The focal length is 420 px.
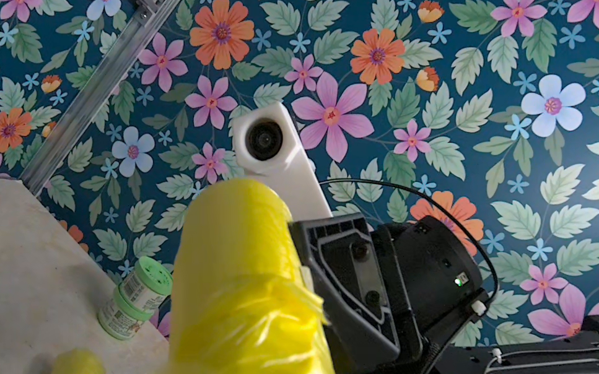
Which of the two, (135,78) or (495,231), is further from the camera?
(135,78)

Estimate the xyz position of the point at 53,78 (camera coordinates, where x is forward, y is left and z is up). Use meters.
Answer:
(0.687, 0.425, 0.172)

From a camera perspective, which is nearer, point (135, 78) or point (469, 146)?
point (469, 146)

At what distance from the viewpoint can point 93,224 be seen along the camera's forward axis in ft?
2.576

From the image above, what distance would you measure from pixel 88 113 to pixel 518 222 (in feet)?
2.570

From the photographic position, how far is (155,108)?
0.777m

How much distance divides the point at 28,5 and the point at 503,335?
0.869 metres

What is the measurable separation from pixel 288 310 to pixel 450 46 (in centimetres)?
72.8

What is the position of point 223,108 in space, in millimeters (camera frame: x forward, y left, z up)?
(762, 145, 131)

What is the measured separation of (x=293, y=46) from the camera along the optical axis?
0.755 metres

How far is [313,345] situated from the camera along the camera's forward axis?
0.085 meters

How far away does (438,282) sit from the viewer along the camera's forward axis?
0.269m

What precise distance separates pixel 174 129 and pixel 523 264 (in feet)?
2.109

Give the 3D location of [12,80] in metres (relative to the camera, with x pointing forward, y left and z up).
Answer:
(0.620, 0.452, 0.156)

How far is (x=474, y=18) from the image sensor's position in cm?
73.1

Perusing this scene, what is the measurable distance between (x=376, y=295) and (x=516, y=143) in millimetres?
639

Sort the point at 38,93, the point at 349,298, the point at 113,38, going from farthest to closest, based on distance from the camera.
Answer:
the point at 113,38 → the point at 38,93 → the point at 349,298

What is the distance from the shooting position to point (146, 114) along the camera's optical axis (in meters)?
0.779

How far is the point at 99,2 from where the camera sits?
67.0 centimetres

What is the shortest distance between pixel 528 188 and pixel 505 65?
190mm

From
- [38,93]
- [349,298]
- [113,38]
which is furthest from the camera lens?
[113,38]

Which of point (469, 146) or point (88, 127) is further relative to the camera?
point (88, 127)

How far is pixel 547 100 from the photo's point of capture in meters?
0.717
